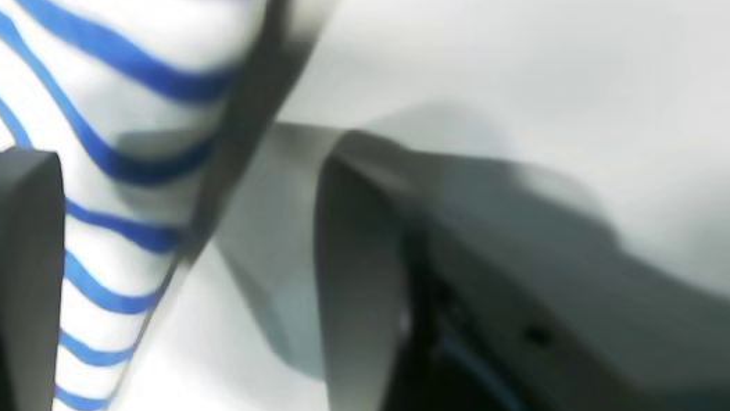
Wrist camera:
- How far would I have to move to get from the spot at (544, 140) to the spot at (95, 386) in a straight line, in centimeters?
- 11.2 cm
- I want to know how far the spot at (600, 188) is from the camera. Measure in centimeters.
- 10.3 cm
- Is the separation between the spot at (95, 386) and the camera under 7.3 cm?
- No
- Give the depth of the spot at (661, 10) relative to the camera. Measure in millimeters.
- 96 mm
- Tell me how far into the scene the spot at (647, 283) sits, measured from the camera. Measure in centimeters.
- 10.2 cm
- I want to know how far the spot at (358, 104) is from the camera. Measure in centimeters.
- 11.8 cm
